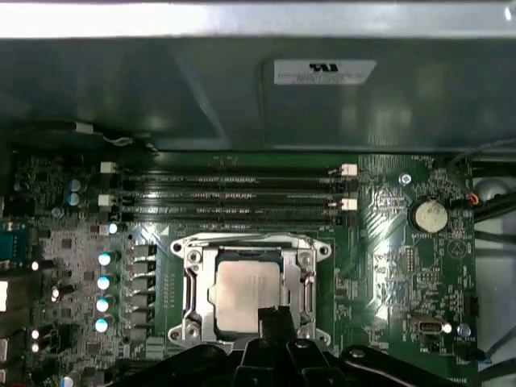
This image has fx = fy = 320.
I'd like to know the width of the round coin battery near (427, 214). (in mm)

The width of the round coin battery near (427, 214) is 24 mm.

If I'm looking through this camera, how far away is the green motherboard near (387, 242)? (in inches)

The camera sees the green motherboard near (387, 242) at a depth of 8.0 in.

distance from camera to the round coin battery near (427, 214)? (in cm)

From where the picture was taken, the round coin battery near (427, 214) is about 19.8 cm away.

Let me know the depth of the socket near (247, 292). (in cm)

From the viewpoint of this photo, the socket near (247, 292) is 19.6 cm away.

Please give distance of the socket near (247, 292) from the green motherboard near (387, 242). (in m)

Taking depth into account, the socket near (247, 292) and the green motherboard near (387, 242) are 0.094 m apart.

